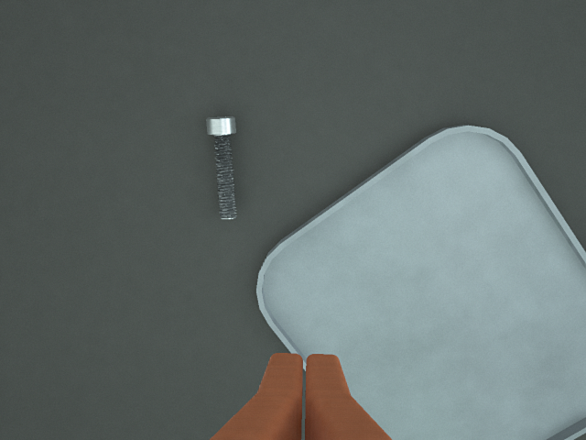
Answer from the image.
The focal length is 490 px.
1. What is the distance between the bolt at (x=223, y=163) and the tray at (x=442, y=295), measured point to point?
175 millimetres.
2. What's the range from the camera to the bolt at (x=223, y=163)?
318 millimetres.
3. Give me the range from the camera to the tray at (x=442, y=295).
342 millimetres.
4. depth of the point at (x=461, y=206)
328 millimetres.
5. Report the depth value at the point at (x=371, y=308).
346 millimetres.
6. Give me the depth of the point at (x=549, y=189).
326 millimetres.
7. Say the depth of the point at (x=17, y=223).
347 millimetres.
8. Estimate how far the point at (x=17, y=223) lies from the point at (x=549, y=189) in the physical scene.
366 millimetres.
